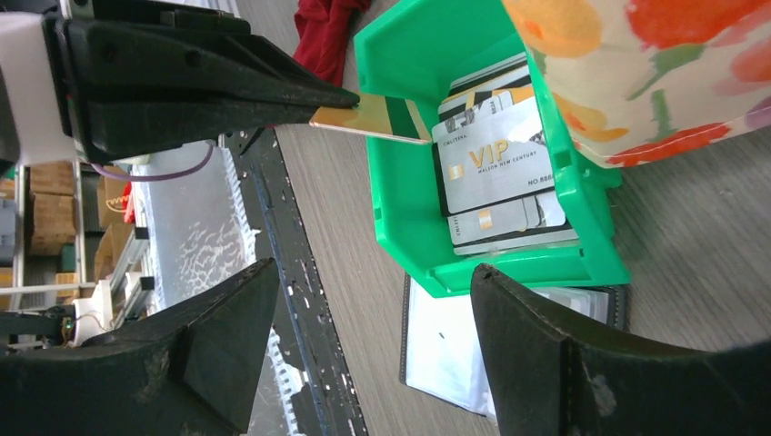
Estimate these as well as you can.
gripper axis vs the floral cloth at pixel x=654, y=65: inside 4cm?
nope

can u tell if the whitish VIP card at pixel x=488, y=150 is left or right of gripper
right

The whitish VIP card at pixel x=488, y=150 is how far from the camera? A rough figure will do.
roughly 25cm

